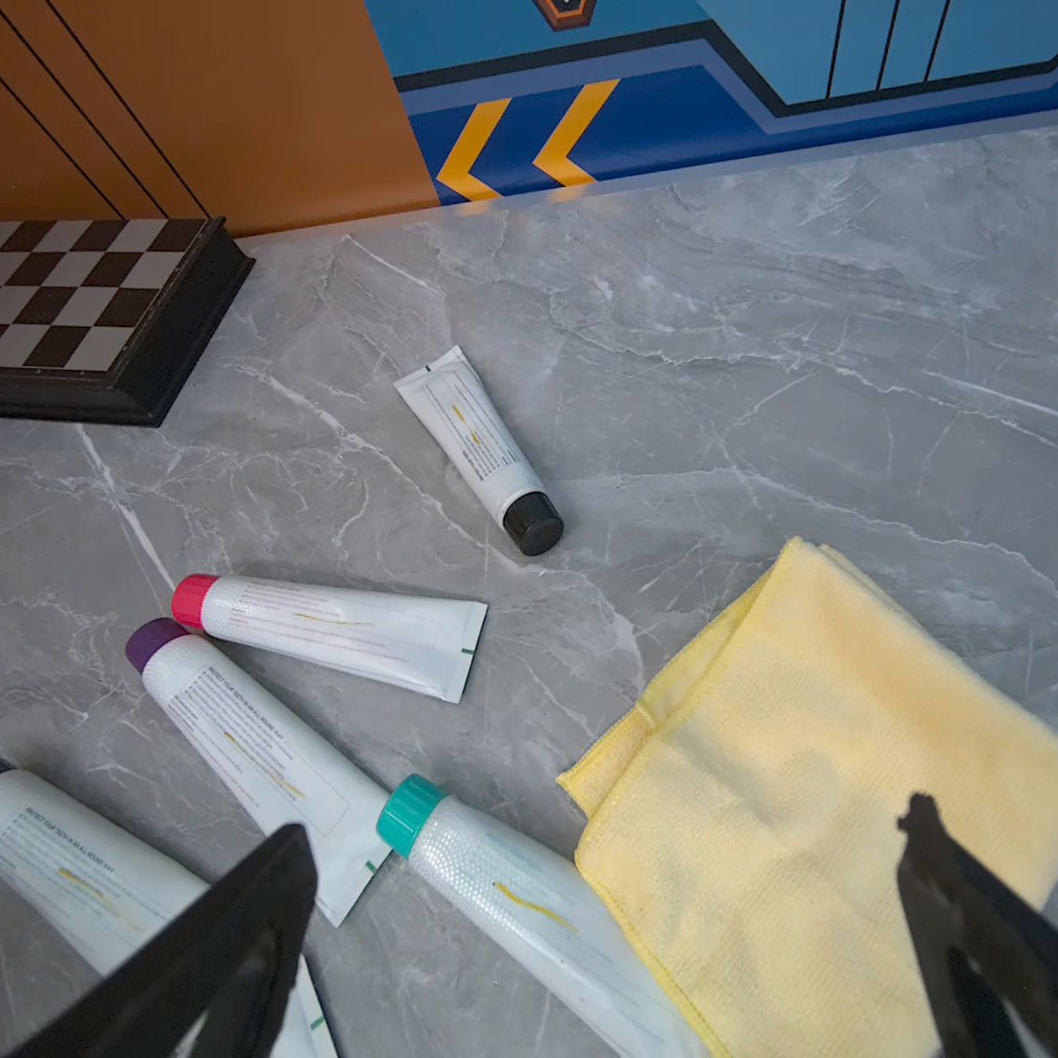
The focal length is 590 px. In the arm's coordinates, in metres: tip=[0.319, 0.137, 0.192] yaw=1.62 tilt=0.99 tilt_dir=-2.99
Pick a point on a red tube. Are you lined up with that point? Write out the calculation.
Red tube: pixel (346, 633)
Spot straight below the gripper: (670, 871)
Error right in the picture ≈ -0.159 m
Error up in the picture ≈ 0.097 m
Picture right, in the arm's axes = (cos(yaw), sin(yaw)) = (cos(1.62), sin(1.62)) = (-0.049, 0.999)
Picture up, in the arm's axes = (-sin(yaw), cos(yaw)) = (-0.999, -0.049)
Move = error right · picture right + error up · picture up = -0.159 · (-0.049, 0.999) + 0.097 · (-0.999, -0.049) = (-0.089, -0.164) m
Goal = tip + move = (0.319, 0.137) + (-0.089, -0.164) = (0.230, -0.027) m
Distance to move = √((-0.089)² + (-0.164)²) = 0.187 m
Lined up (within 0.02 m)? 0.187 ≥ 0.02, so no
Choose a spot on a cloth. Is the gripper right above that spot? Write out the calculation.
Cloth: pixel (831, 732)
Spot straight below the gripper: (670, 871)
Error right in the picture ≈ 0.073 m
Error up in the picture ≈ 0.049 m
Picture right, in the arm's axes = (cos(yaw), sin(yaw)) = (cos(1.62), sin(1.62)) = (-0.049, 0.999)
Picture up, in the arm's axes = (-sin(yaw), cos(yaw)) = (-0.999, -0.049)
Move = error right · picture right + error up · picture up = 0.073 · (-0.049, 0.999) + 0.049 · (-0.999, -0.049) = (-0.053, 0.071) m
Goal = tip + move = (0.319, 0.137) + (-0.053, 0.071) = (0.266, 0.208) m
Distance to move = √((-0.053)² + 0.071²) = 0.089 m
Lined up (within 0.02 m)? 0.089 ≥ 0.02, so no
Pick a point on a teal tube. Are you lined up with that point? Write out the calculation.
Teal tube: pixel (510, 878)
Spot straight below the gripper: (670, 871)
Error right in the picture ≈ -0.063 m
Error up in the picture ≈ -0.003 m
Picture right, in the arm's axes = (cos(yaw), sin(yaw)) = (cos(1.62), sin(1.62)) = (-0.049, 0.999)
Picture up, in the arm's axes = (-sin(yaw), cos(yaw)) = (-0.999, -0.049)
Move = error right · picture right + error up · picture up = -0.063 · (-0.049, 0.999) + (-0.003) · (-0.999, -0.049) = (0.006, -0.063) m
Goal = tip + move = (0.319, 0.137) + (0.006, -0.063) = (0.325, 0.074) m
Distance to move = √(0.006² + (-0.063)²) = 0.063 m
Lined up (within 0.02 m)? 0.063 ≥ 0.02, so no
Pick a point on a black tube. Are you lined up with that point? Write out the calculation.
Black tube: pixel (479, 440)
Spot straight below the gripper: (670, 871)
Error right in the picture ≈ -0.099 m
Error up in the picture ≈ 0.200 m
Picture right, in the arm's axes = (cos(yaw), sin(yaw)) = (cos(1.62), sin(1.62)) = (-0.049, 0.999)
Picture up, in the arm's axes = (-sin(yaw), cos(yaw)) = (-0.999, -0.049)
Move = error right · picture right + error up · picture up = -0.099 · (-0.049, 0.999) + 0.200 · (-0.999, -0.049) = (-0.195, -0.109) m
Goal = tip + move = (0.319, 0.137) + (-0.195, -0.109) = (0.124, 0.028) m
Distance to move = √((-0.195)² + (-0.109)²) = 0.223 m
Lined up (within 0.02 m)? 0.223 ≥ 0.02, so no
